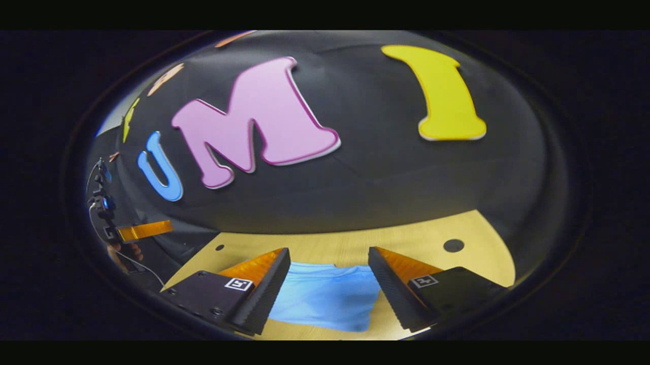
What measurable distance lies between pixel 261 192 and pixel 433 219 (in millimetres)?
547

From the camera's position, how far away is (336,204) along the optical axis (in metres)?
0.435

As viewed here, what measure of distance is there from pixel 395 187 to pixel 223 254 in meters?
0.763

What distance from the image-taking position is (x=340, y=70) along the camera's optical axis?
21.0 cm

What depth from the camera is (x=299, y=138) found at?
1.002ft

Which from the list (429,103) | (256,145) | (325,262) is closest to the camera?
(429,103)

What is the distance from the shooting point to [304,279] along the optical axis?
377 mm

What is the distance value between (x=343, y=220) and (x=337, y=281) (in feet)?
0.685

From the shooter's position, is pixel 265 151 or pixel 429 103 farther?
pixel 265 151

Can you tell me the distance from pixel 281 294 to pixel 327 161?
403mm

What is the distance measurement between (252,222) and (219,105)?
0.428 meters

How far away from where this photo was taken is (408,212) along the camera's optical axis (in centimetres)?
43.3

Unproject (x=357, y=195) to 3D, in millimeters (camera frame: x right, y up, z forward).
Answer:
(82, -25, 406)

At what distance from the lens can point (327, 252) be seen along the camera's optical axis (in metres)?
0.491

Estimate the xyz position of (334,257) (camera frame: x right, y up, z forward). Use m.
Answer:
(0.027, -0.251, 0.457)

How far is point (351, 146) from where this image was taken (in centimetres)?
31.4

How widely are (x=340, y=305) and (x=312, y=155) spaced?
0.384 meters

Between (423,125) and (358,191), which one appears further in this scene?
(358,191)

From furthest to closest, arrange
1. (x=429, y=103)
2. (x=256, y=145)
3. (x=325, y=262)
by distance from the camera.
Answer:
(x=325, y=262) → (x=256, y=145) → (x=429, y=103)

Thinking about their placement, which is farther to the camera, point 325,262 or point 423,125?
point 325,262

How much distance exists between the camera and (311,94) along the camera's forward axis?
0.244 m

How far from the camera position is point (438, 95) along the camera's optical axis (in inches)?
7.94

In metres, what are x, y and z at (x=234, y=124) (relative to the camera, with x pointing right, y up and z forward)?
(-0.197, 0.154, 0.287)
